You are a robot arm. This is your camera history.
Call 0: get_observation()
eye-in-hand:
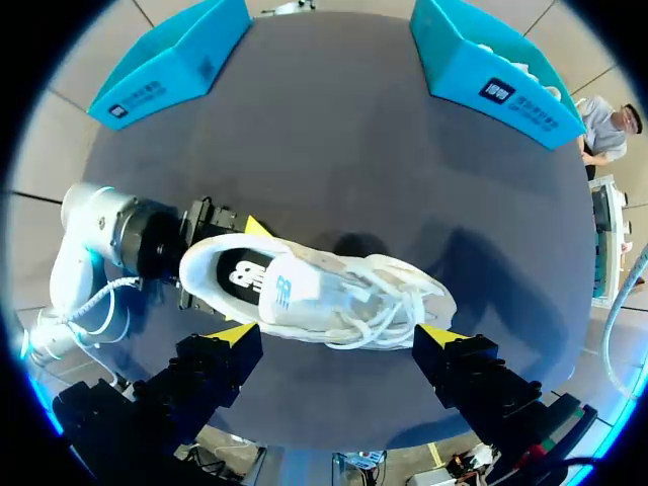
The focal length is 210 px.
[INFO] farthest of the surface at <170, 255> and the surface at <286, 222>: The surface at <286, 222>.
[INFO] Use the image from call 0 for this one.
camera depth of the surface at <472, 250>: 27 cm.
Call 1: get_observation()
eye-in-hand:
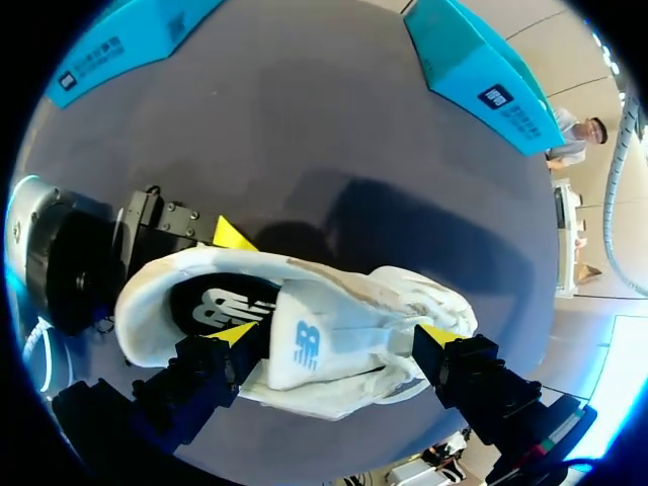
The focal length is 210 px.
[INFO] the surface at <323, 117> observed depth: 20 cm.
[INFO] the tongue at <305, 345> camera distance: 10 cm.
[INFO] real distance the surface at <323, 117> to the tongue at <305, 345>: 21 cm.
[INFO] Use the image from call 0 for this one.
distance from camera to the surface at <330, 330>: 18 cm.
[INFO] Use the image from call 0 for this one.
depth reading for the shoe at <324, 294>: 18 cm.
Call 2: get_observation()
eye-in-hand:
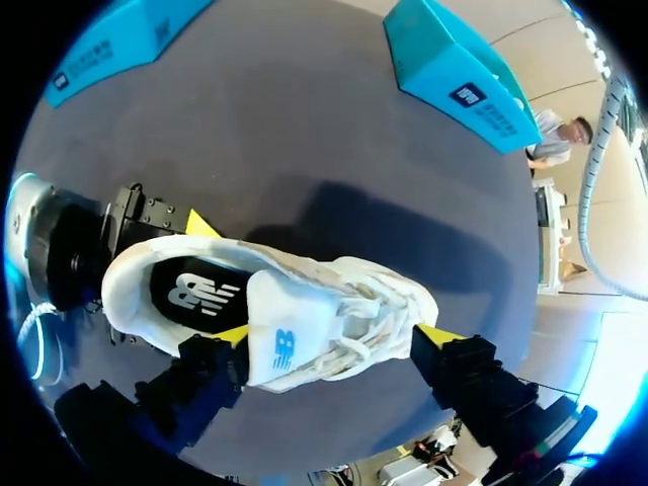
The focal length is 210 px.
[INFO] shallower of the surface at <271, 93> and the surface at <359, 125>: The surface at <271, 93>.
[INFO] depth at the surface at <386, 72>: 27 cm.
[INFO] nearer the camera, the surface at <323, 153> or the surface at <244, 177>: The surface at <244, 177>.
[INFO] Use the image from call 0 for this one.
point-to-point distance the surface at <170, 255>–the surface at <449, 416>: 49 cm.
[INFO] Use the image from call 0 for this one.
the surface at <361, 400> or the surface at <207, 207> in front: The surface at <207, 207>.
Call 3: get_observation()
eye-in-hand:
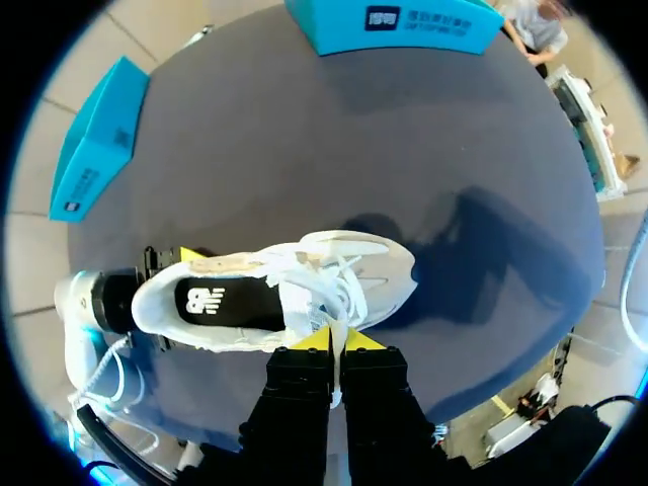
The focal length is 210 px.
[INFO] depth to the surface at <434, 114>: 24 cm.
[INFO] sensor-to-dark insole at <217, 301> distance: 20 cm.
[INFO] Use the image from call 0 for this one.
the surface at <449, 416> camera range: 26 cm.
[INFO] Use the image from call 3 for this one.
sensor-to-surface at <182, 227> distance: 24 cm.
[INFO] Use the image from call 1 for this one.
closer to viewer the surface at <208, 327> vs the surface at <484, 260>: The surface at <208, 327>.
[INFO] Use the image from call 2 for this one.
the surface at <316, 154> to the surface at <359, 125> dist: 8 cm.
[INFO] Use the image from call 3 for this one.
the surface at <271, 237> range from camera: 24 cm.
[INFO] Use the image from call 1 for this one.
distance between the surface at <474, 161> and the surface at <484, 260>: 16 cm.
